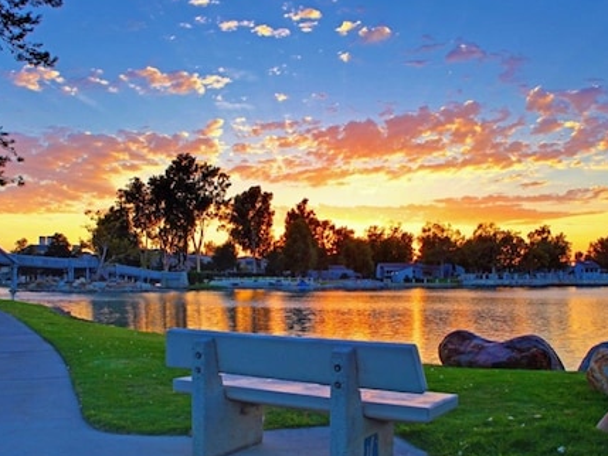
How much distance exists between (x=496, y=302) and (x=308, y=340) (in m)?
38.6

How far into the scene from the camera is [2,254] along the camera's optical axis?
180ft

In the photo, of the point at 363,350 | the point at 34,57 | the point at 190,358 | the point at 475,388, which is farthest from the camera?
the point at 34,57

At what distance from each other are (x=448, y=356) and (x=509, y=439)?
23.4 ft

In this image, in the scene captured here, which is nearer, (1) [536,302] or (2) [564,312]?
(2) [564,312]

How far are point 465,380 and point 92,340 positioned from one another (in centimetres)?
748

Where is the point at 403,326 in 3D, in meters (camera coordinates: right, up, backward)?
(3.62, -3.59, -23.17)

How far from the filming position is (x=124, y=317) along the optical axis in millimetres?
28728

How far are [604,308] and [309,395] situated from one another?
33.5 meters

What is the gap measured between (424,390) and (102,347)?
8.61 metres

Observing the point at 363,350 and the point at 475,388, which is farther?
the point at 475,388

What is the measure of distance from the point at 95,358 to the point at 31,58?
514 cm

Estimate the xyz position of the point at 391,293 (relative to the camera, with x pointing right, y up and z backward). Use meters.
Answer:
(8.75, -6.57, -63.43)

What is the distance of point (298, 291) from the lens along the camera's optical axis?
71.4 meters

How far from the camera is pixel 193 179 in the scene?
8093 centimetres

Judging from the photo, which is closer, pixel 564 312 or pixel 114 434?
pixel 114 434

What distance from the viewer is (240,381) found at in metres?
4.59

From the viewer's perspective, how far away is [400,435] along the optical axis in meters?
5.06

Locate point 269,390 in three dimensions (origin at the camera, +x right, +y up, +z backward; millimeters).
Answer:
(-226, -1086, -4273)

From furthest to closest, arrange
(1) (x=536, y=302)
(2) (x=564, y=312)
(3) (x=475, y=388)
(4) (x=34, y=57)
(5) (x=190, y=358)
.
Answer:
(1) (x=536, y=302), (2) (x=564, y=312), (4) (x=34, y=57), (3) (x=475, y=388), (5) (x=190, y=358)

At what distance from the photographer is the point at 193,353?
4.46 meters

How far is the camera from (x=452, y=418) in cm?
556

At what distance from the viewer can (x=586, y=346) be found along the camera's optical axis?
56.3 feet
